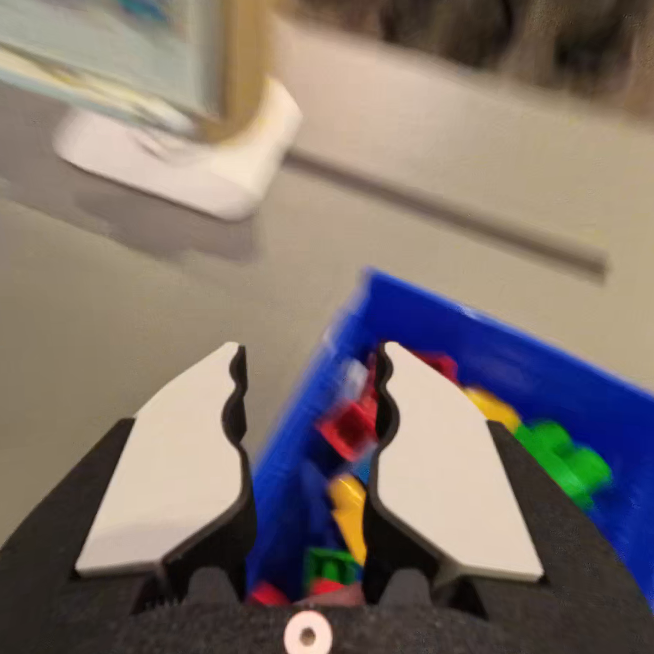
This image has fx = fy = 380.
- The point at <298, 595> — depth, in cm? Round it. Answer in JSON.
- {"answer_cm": 27}
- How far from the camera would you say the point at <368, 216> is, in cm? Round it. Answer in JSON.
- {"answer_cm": 40}
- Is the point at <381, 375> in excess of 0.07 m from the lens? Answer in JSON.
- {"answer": true}
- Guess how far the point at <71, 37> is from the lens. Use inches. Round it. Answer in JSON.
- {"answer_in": 11}
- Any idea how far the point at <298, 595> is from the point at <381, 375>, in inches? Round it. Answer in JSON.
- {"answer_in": 10}
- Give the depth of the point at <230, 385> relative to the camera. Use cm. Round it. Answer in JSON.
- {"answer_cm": 10}
